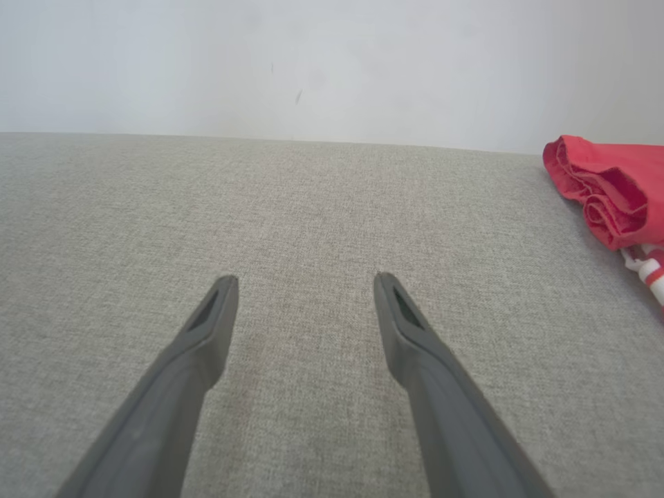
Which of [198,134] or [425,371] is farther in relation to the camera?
[198,134]

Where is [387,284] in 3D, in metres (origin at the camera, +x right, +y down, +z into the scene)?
(0.017, 0.011, 0.102)

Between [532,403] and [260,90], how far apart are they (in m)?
0.48

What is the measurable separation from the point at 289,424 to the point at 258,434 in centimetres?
1.1

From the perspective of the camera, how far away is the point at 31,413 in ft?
0.35

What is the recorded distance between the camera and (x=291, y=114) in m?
0.48

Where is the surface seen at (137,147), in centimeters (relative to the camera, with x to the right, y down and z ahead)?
(-17.1, -8.9, 29.5)

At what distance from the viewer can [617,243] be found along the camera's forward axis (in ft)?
0.55

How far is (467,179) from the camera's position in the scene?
254mm

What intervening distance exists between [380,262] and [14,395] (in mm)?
159

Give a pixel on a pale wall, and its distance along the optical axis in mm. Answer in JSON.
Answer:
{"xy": [290, 62], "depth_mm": 448}

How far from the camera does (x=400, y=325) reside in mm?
88

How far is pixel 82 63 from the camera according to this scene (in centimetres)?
47.9

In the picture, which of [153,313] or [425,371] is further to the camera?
[153,313]

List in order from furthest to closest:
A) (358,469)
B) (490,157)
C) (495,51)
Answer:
(495,51), (490,157), (358,469)

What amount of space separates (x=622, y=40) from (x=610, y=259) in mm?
358

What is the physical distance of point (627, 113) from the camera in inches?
16.67

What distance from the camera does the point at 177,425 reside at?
0.06 meters
